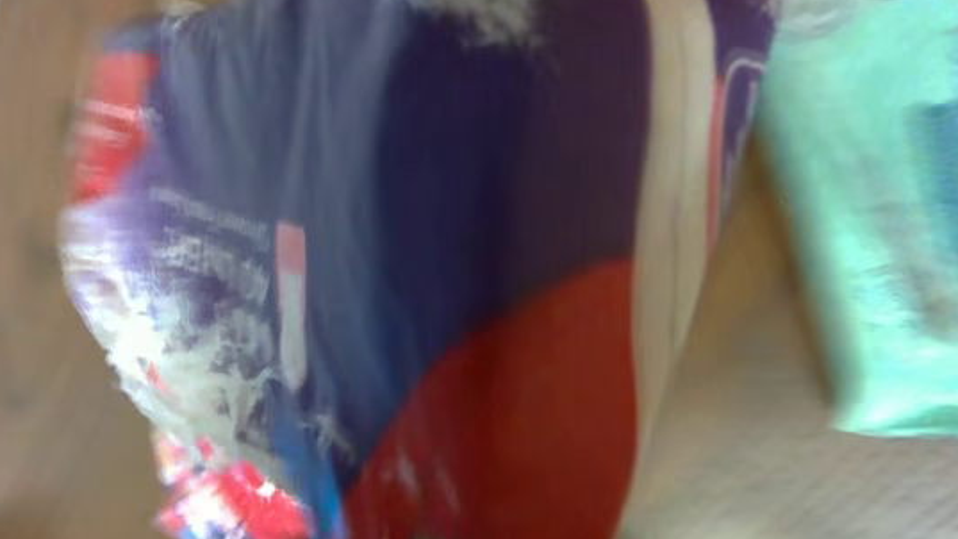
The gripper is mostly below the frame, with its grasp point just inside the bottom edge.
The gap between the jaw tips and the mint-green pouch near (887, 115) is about 13.5 cm.
